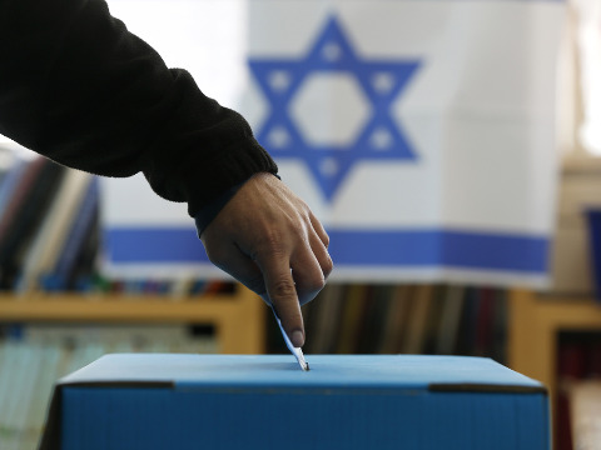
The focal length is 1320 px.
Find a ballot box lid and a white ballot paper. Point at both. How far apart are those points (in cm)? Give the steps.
Ballot box lid: pixel (316, 376), depth: about 95.4 cm
White ballot paper: pixel (291, 346), depth: about 101.3 cm
Offset in the image plane: about 2.5 cm
Depth offset = 101.3 - 95.4 = 5.9 cm
Total distance = sqrt(offset in the image plane^2 + depth offset^2) = sqrt(2.5^2 + 5.9^2) = 6.4 cm
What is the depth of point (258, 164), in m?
1.034
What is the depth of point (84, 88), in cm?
102.5
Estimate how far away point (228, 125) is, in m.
1.032
